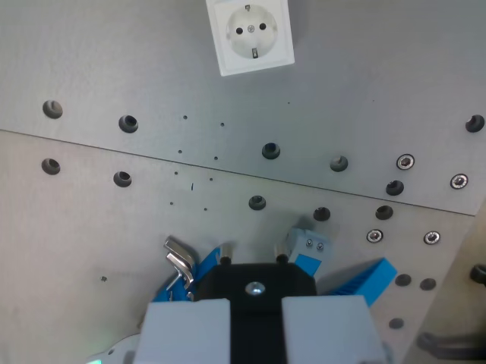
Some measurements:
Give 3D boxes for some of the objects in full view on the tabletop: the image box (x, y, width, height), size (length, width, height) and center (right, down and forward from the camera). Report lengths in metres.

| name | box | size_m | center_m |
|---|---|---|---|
| blue plastic holder | [330, 259, 67, 47] | [0.072, 0.029, 0.027] | [0.137, 0.116, 0.519] |

